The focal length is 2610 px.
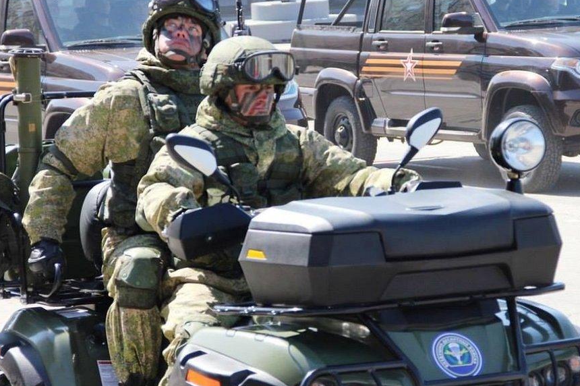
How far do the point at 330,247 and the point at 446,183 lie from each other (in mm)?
1247

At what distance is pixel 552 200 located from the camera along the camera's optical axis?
22500 millimetres

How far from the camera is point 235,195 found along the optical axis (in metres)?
7.26

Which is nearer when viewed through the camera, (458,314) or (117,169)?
(458,314)

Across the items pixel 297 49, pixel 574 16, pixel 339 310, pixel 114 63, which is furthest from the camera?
pixel 297 49

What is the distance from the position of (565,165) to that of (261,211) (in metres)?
20.2

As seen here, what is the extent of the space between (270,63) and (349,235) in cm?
147

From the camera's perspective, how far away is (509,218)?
6.79 meters

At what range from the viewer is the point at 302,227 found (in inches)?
257

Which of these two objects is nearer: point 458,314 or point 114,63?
point 458,314

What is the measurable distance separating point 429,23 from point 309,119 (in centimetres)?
540

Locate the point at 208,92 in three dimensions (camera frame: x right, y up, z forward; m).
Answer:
(-0.25, 0.31, 8.07)

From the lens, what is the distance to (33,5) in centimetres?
2214

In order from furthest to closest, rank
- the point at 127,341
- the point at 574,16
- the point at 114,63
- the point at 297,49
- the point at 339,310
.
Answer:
the point at 297,49, the point at 574,16, the point at 114,63, the point at 127,341, the point at 339,310

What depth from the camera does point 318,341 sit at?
6860mm

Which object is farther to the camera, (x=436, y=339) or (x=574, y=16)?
(x=574, y=16)

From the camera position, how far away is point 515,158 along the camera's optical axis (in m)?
7.51

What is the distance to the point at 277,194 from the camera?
27.7ft

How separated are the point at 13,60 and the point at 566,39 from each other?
13.3 meters

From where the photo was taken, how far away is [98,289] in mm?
9625

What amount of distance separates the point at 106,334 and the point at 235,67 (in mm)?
1390

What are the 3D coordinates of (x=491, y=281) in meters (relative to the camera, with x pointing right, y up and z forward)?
(0.53, -0.23, 6.83)

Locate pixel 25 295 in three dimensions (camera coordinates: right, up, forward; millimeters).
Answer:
(-961, -372, 9508)
